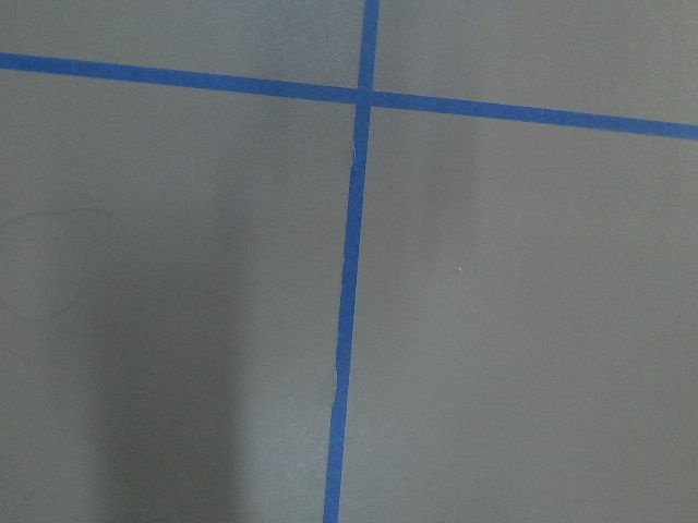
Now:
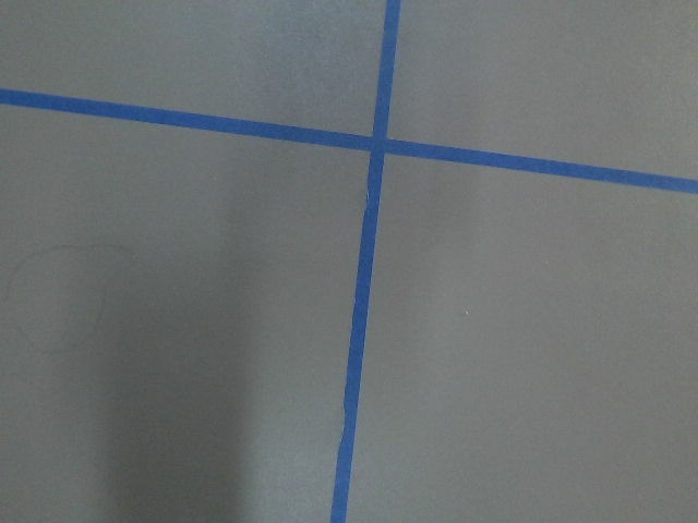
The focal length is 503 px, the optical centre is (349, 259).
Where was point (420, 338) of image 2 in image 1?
[412, 296]
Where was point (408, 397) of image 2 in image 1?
[401, 356]
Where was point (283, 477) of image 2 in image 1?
[276, 440]
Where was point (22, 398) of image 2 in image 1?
[8, 367]
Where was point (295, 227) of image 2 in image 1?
[279, 185]
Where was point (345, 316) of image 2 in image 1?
[334, 276]
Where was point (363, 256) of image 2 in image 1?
[352, 214]
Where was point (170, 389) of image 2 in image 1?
[158, 355]
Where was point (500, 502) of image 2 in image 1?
[496, 460]
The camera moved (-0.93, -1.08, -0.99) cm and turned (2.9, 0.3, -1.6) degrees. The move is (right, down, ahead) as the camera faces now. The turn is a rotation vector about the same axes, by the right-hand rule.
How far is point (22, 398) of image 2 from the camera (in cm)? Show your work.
In image 1: (8, 367)
Lens distortion: small
Without the rotation = (8, 367) rotated by (-2.9, -0.3, 1.6) degrees = (-3, 385)
Shift in x = -3 - 22 = -25 px
Pixels from centre = -3 - 349 = -352 px
Depth = (focal length * move right - pixels from centre * move ahead) / shift = (503 * (-0.93) - (-352) * (-0.99)) / (-25) = (-467.79 - 348.48) / (-25) = -816.27 / (-25) = 32.7 cm
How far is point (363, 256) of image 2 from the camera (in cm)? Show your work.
In image 1: (352, 214)
Lens distortion: small
Without the rotation = (352, 214) rotated by (-2.9, -0.3, 1.6) degrees = (350, 240)
Shift in y = 240 - 256 = -16 px
Pixels from centre = 240 - 259 = -19 px
Depth = (focal length * move down - pixels from centre * move ahead) / shift = (503 * (-1.08) - (-19) * (-0.99)) / (-16) = (-543.24 - 18.81) / (-16) = -562.05 / (-16) = 35.1 cm
